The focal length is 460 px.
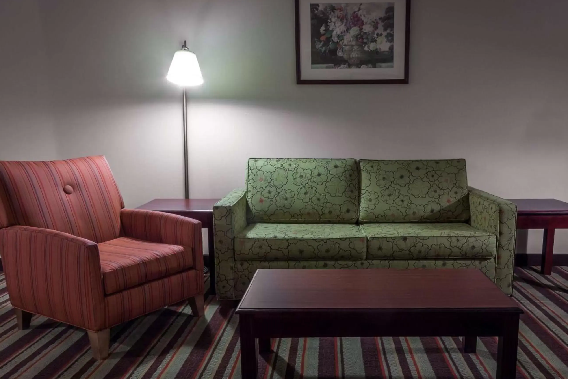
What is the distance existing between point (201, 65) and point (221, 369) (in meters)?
2.23

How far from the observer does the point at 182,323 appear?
2.45 metres

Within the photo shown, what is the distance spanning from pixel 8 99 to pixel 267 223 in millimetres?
2066

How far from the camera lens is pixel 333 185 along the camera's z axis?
10.2 ft

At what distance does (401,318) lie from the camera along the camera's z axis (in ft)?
5.36

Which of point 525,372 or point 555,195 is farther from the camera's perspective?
point 555,195

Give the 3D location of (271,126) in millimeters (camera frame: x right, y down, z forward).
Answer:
(-96, -464, 3427)

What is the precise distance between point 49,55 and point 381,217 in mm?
2629

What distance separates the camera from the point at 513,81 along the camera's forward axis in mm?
3304

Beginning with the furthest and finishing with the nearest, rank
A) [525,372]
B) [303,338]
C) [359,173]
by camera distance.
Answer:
[359,173] → [303,338] → [525,372]

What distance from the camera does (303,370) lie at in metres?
1.94

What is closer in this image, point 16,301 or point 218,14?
point 16,301

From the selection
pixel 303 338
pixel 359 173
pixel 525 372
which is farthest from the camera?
pixel 359 173

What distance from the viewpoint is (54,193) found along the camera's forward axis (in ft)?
7.99

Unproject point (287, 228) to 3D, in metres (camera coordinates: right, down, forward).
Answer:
(0.02, 0.25, 2.85)

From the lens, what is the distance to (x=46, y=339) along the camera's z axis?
2274 mm

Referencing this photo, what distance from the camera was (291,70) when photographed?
3378mm

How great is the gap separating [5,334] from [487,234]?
8.72ft

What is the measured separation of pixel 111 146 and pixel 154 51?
30.3 inches

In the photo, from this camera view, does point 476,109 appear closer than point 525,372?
No

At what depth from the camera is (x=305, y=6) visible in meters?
3.29

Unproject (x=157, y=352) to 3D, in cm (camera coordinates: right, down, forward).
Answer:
(-59, 76, 211)

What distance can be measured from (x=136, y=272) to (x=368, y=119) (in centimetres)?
201
